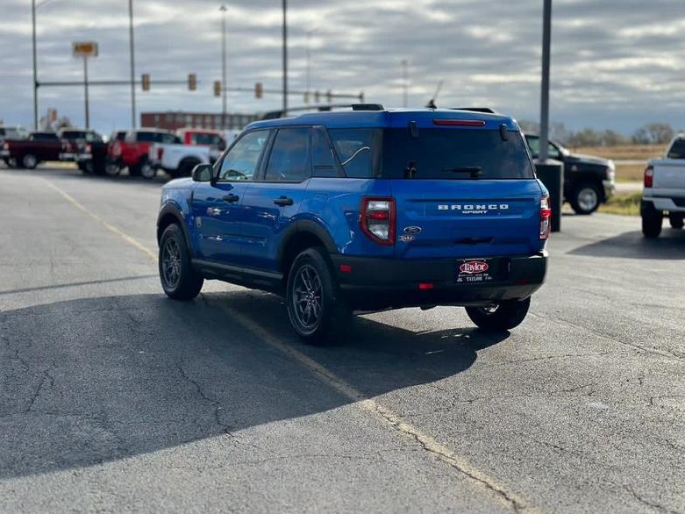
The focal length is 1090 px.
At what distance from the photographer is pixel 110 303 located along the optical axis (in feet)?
36.5

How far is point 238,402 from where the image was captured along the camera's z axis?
6.95 m

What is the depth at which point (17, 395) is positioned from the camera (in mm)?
7147

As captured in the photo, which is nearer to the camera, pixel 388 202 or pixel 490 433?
pixel 490 433

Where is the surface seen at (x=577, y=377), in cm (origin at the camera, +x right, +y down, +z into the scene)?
(167, 86, 772)

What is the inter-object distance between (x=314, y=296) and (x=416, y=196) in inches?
49.8

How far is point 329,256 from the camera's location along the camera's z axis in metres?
8.59

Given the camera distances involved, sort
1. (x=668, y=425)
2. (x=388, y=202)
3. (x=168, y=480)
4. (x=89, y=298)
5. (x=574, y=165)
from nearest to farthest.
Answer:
1. (x=168, y=480)
2. (x=668, y=425)
3. (x=388, y=202)
4. (x=89, y=298)
5. (x=574, y=165)

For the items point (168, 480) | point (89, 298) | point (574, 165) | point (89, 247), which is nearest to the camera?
point (168, 480)

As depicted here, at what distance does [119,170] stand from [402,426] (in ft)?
146

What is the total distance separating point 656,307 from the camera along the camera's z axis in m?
11.2

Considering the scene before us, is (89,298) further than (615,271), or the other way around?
(615,271)

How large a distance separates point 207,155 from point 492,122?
35966mm

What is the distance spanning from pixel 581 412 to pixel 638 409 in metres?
0.41

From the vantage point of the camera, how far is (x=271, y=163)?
31.8ft

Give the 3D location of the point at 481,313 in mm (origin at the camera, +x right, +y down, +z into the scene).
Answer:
(1234, 501, 9601)

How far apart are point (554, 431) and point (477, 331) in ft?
11.1

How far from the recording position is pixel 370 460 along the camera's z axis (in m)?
5.65

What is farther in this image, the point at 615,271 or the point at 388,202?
the point at 615,271

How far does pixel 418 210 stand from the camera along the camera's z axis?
819cm

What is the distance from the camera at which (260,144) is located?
1002 centimetres

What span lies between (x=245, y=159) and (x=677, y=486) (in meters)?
5.93

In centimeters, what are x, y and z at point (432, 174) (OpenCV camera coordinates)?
(70, -64, 840)
